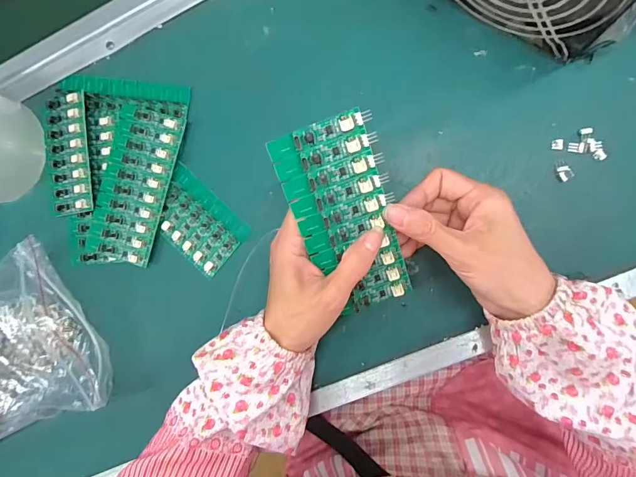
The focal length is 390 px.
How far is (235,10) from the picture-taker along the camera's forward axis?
0.361m

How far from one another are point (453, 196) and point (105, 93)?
335mm

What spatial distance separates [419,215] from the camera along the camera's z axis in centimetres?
26.1

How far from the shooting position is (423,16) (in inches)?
13.11

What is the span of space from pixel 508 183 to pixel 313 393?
0.242 metres

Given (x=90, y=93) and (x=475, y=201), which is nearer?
(x=475, y=201)

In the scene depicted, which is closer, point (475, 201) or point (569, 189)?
point (475, 201)

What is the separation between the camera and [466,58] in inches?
12.86

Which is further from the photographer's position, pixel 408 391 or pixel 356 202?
pixel 408 391

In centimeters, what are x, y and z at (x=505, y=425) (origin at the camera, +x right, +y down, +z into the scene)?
(21.7, 21.7, 45.3)

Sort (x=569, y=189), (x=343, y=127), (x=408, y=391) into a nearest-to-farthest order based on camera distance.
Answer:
(x=343, y=127) → (x=569, y=189) → (x=408, y=391)

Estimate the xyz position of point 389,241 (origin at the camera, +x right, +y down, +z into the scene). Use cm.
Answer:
(5.0, 0.2, 27.5)

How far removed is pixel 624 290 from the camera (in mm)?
298

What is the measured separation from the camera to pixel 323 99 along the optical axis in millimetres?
352

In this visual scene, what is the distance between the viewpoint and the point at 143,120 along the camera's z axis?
0.358 meters

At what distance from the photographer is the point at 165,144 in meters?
0.355

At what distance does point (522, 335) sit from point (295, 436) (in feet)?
0.604

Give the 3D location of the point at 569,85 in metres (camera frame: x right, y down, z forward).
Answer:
(0.200, -0.121, 0.311)

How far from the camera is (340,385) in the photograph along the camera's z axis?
13.19 inches

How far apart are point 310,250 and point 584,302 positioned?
181mm

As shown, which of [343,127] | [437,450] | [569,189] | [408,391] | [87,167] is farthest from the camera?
[408,391]

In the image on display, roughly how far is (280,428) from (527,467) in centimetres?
27.5

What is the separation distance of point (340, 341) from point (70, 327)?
26.5 cm
